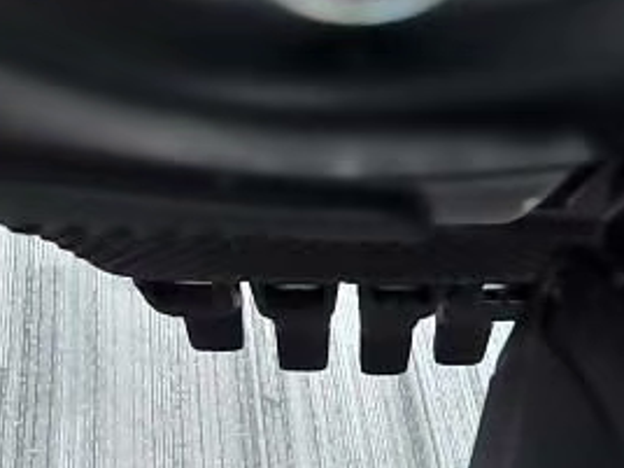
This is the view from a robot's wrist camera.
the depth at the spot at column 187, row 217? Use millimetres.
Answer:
65 millimeters
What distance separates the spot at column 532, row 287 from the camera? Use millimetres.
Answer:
72 millimeters
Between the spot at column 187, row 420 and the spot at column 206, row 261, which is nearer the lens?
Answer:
the spot at column 206, row 261
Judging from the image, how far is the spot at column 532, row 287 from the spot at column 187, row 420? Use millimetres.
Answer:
591 millimeters
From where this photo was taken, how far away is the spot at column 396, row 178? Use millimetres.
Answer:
58 millimeters
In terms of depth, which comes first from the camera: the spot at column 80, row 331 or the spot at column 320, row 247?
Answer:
the spot at column 320, row 247
